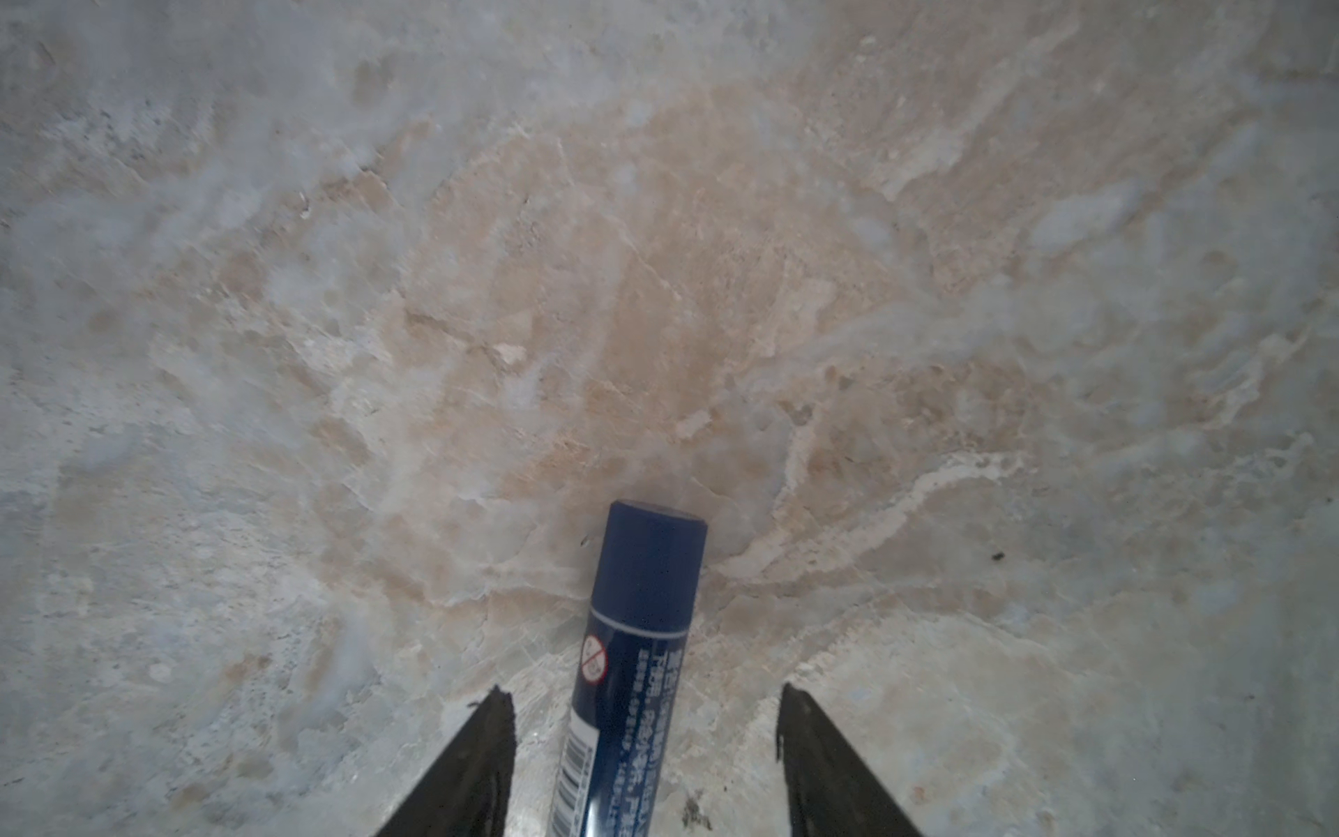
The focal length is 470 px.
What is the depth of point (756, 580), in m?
0.133
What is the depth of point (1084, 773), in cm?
13.7
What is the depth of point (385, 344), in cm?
13.0
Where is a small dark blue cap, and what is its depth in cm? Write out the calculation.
Location: (648, 570)
Endpoints: (601, 558), (698, 577)
Apparent size = sqrt((698 - 601)^2 + (577 - 558)^2) = 99 px
Actual size ≈ 2.4 cm
Distance = focal length * actual size / apparent size = 470 * 2.4 / 99 = 11.4 cm
